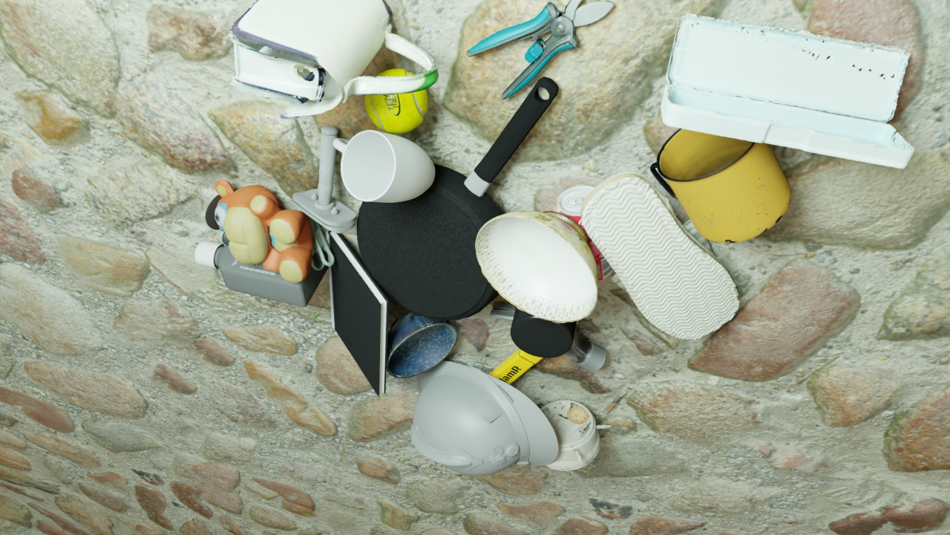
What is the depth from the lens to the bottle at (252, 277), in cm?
94.0
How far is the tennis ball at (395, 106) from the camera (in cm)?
71.0
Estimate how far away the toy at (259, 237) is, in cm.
87.4
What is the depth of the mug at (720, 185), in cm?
67.1
